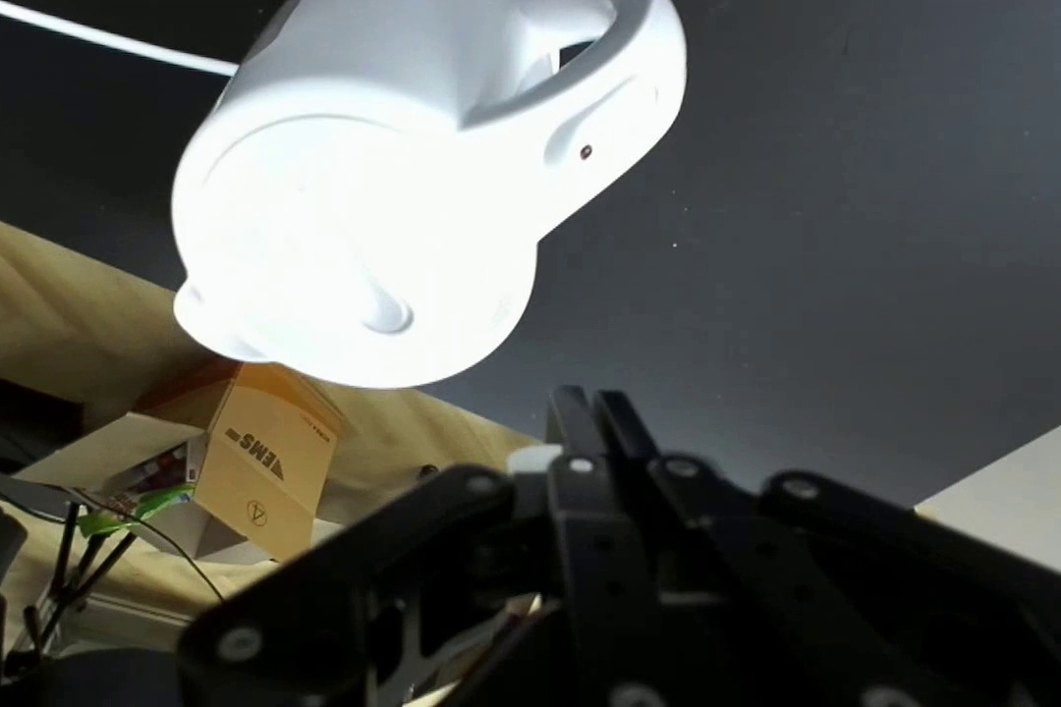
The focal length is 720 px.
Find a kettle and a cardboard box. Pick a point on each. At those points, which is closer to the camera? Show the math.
Kettle: pixel (349, 245), depth: about 23.2 cm
Cardboard box: pixel (271, 452), depth: about 152.1 cm
Depths: 23.2 < 152.1
Closer: kettle
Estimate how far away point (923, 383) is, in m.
0.479
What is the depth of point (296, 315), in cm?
25.4
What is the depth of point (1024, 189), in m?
0.380
